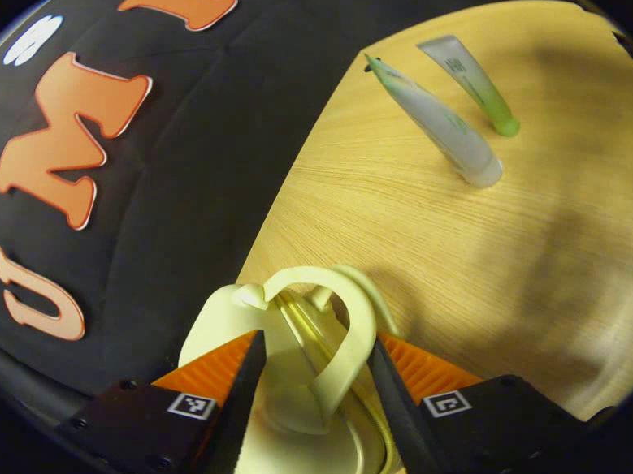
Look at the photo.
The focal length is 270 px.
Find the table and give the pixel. (524, 252)
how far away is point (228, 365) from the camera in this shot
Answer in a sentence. From the lens, point (228, 365) is about 10.4cm away.
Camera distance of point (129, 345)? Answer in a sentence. The estimated depth of point (129, 345) from the camera is 53.1cm.
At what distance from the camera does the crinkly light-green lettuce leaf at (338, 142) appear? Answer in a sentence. There isn't a crinkly light-green lettuce leaf in this view.
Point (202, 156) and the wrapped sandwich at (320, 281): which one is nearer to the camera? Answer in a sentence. I don't see any wrapped sandwich in this image.
